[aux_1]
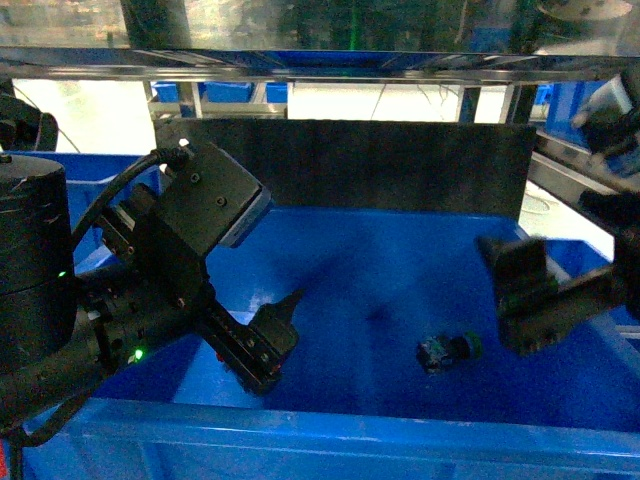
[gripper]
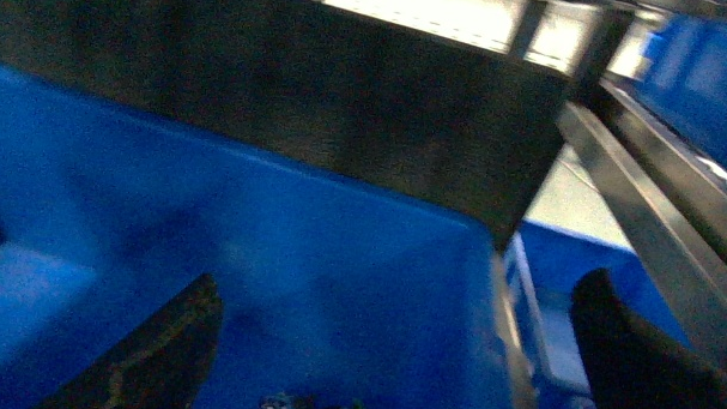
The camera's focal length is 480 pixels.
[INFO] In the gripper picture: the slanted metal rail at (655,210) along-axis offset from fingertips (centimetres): 24.1
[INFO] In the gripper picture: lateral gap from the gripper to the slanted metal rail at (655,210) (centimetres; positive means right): +22.6
